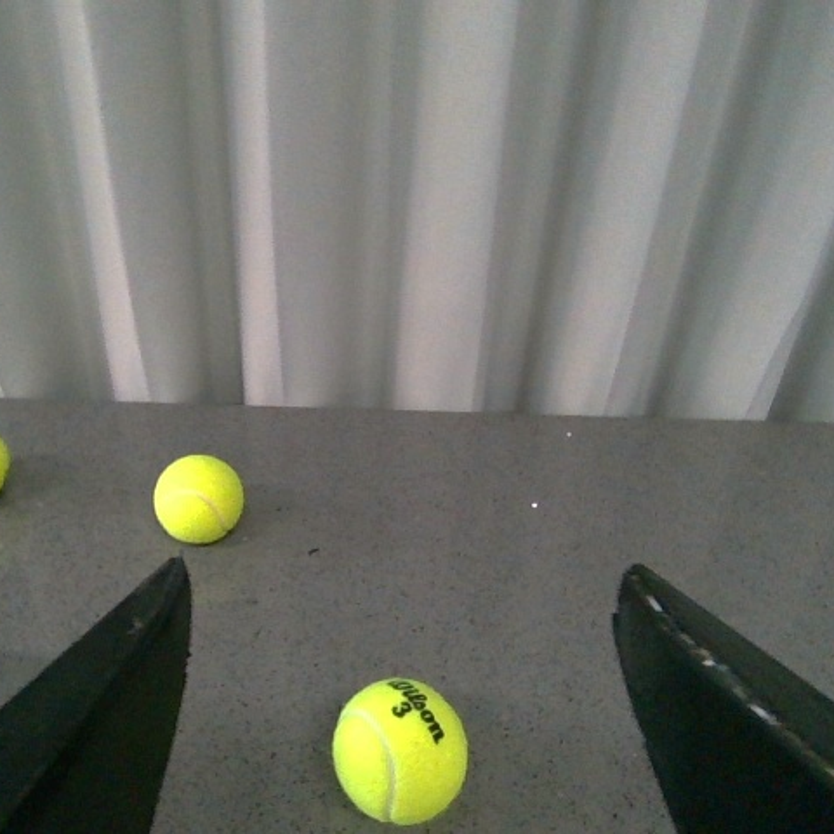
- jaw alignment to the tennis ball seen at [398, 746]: right 1 in, down 9 in
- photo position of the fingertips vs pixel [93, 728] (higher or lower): higher
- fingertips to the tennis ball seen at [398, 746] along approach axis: 5 in
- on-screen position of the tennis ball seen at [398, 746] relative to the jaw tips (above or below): below
